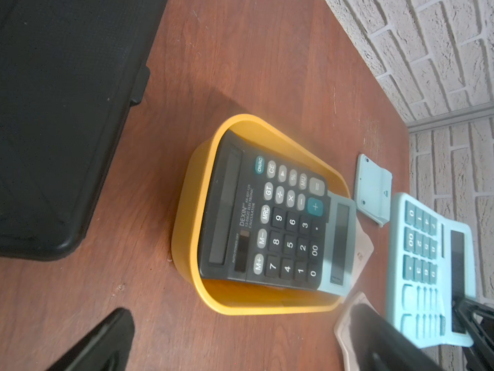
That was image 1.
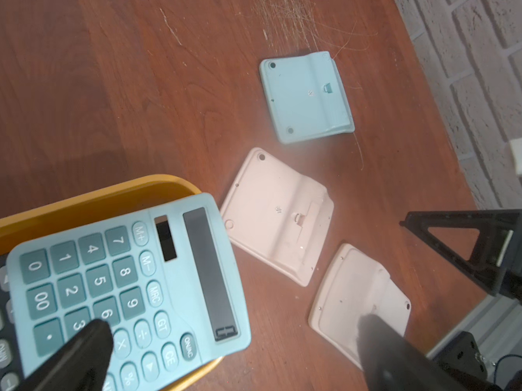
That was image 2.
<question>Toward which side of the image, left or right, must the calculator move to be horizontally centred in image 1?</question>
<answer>left</answer>
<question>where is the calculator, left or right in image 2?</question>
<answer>left</answer>
